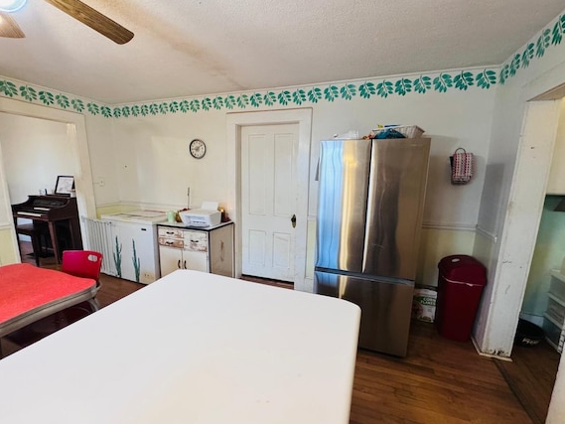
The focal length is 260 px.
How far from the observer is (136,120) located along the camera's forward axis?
3.55 metres

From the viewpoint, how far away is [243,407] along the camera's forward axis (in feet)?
2.01

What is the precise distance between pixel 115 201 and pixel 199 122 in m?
1.78

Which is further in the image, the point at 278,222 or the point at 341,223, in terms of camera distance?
the point at 278,222

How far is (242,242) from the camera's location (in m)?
3.45

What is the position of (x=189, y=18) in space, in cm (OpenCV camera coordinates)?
(-57, -117, 161)

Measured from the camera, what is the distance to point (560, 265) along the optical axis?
229cm

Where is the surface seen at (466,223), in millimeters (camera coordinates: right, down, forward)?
(1717, 117, 2446)

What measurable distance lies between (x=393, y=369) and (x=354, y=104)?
237 cm

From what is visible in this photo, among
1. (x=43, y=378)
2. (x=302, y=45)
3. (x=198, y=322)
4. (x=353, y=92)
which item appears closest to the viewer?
(x=43, y=378)

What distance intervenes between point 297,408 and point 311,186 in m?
2.40

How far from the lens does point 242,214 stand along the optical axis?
337 centimetres

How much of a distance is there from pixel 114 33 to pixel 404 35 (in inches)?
68.4

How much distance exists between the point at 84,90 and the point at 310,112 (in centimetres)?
263

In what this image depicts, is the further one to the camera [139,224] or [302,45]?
[139,224]

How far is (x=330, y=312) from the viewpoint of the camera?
1.06 m

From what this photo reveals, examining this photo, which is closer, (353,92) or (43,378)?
(43,378)

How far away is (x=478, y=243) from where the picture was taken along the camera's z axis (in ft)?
7.76

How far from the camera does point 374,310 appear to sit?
6.76 feet

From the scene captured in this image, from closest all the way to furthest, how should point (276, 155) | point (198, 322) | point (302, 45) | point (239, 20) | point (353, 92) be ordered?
point (198, 322), point (239, 20), point (302, 45), point (353, 92), point (276, 155)

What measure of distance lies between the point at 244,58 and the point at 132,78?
1.29m

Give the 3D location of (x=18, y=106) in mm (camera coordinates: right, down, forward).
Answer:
(-2752, -1090, 2719)

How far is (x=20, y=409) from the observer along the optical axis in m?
0.59
